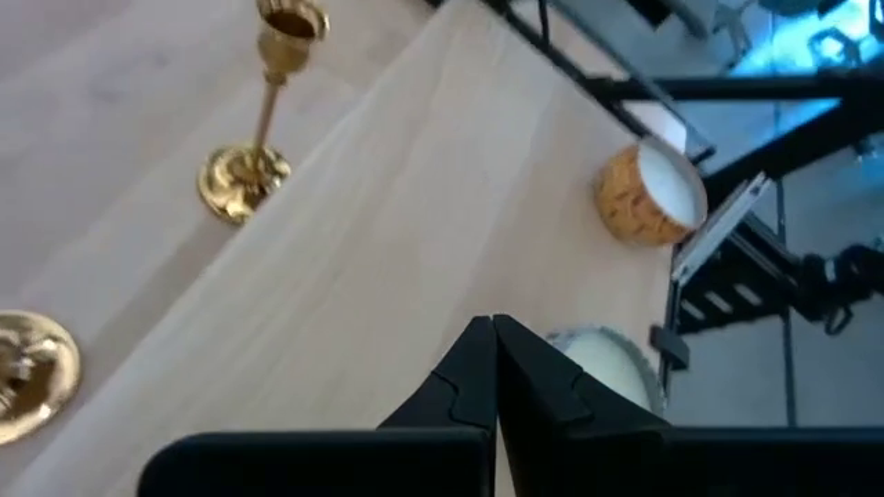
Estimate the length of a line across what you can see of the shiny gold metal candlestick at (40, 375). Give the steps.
True span ≈ 5.8 cm
Edges: (40, 315), (40, 425)
Span in the image = 425 − 315 = 110 px
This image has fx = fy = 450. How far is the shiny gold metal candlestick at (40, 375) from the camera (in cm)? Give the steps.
Distance from the camera = focal length × true span / span in the image = 450 × 5.8 / 110 = 23.7 cm
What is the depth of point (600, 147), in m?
0.295
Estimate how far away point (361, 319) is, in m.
0.174
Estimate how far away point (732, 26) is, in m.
3.130
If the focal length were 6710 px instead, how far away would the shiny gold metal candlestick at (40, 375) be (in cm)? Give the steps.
Distance from the camera = focal length × true span / span in the image = 6710 × 5.8 / 110 = 353.8 cm
